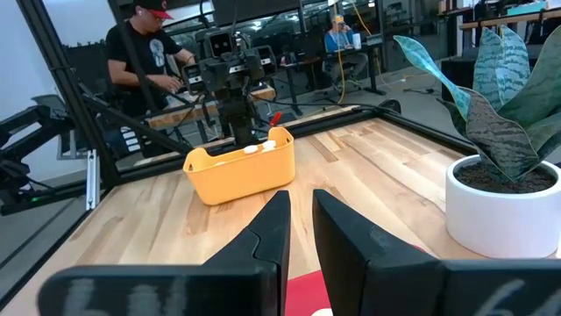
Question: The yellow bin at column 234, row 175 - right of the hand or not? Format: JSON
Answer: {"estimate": false}

